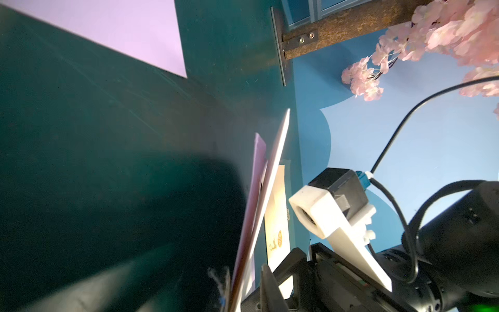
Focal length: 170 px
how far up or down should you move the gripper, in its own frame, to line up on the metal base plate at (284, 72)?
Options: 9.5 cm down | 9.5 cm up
9.5 cm up
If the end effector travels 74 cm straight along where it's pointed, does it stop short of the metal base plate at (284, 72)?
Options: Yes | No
No
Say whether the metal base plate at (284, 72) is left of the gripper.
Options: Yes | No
No
